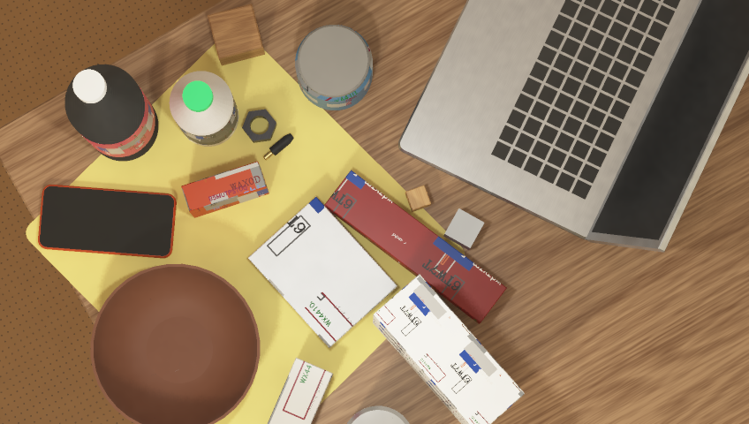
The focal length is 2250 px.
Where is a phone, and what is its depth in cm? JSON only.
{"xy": [107, 221], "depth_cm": 239.4}
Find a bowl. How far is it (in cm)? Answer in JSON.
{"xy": [175, 346], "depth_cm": 238.7}
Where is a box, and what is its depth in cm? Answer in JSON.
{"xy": [322, 272], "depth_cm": 237.1}
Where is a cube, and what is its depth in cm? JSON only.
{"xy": [418, 198], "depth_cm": 238.4}
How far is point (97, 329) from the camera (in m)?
2.341
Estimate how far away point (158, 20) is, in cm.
313.0
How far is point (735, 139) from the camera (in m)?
2.414
